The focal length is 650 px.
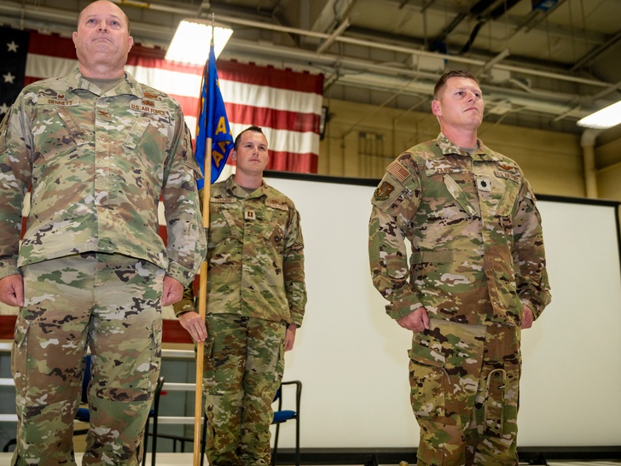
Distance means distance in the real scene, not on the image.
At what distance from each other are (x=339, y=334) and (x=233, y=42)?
3.87 m

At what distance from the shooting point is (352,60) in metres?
7.94

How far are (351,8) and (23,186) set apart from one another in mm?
7181

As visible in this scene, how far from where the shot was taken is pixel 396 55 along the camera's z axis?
954 cm

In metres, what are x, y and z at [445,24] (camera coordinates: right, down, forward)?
(1.85, -2.87, 9.03)

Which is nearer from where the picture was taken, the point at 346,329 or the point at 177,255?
the point at 177,255

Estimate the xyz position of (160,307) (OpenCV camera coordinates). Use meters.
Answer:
(-0.44, 0.22, 1.90)

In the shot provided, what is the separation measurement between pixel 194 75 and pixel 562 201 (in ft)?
13.3

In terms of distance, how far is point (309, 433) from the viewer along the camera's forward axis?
4803 mm

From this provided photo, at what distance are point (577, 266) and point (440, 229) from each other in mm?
3894

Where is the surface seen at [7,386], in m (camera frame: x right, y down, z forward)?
(-3.47, 1.76, 7.37)

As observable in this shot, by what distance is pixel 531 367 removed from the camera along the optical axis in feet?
18.0

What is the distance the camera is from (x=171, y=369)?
786 cm

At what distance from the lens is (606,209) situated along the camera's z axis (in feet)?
19.7

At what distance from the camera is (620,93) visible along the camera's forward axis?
29.8ft

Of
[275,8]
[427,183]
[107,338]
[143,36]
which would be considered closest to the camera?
[107,338]

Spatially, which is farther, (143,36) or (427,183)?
(143,36)

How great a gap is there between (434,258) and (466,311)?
225mm

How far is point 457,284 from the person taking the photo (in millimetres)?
2260

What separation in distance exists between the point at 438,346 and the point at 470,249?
35 centimetres

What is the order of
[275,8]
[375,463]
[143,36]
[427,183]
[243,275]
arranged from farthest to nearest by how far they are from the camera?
1. [275,8]
2. [143,36]
3. [375,463]
4. [243,275]
5. [427,183]

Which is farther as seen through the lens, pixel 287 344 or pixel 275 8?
pixel 275 8

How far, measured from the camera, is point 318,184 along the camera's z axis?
521 cm
